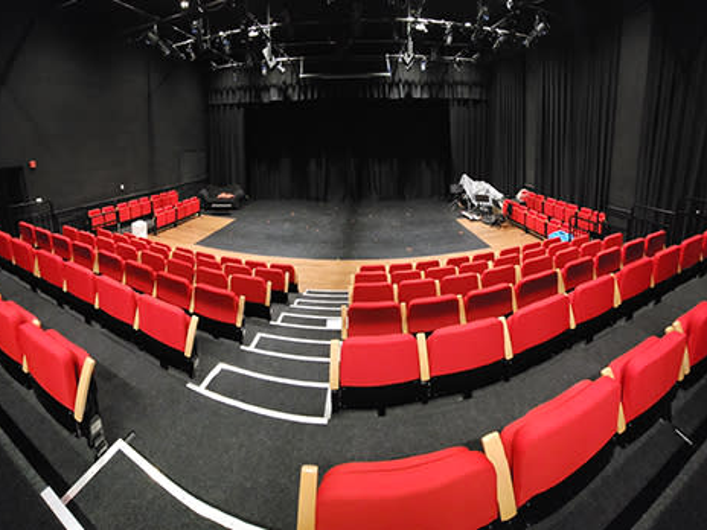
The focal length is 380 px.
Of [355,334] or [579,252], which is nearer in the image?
[355,334]

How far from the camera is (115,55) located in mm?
12584

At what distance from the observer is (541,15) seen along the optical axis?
9932 mm

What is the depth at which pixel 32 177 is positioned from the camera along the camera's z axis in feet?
33.6

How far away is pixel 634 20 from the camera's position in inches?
363

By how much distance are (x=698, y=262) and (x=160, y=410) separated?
6931 millimetres

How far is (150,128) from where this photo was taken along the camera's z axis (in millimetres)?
14392

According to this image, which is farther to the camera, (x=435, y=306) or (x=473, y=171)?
(x=473, y=171)

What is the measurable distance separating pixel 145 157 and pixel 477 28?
39.3ft

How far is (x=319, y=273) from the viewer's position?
902 centimetres

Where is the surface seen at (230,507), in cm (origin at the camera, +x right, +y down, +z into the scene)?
(-66, 131, 206)

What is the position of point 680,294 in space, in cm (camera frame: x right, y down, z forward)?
(413, 38, 466)

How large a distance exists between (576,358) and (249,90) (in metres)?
17.3

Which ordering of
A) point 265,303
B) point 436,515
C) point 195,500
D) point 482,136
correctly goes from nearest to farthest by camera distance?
1. point 436,515
2. point 195,500
3. point 265,303
4. point 482,136

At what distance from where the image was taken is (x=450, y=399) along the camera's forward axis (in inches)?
117

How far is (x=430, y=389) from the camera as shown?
9.55ft

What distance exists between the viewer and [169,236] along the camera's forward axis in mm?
12574

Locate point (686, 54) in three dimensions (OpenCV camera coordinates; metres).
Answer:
(7.20, -4.55, 7.99)

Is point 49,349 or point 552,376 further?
point 552,376

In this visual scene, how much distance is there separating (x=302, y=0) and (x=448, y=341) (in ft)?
36.8

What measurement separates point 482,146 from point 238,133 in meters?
11.6

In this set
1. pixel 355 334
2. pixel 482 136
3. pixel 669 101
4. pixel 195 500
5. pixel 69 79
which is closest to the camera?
pixel 195 500

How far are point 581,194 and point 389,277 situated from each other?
912 centimetres
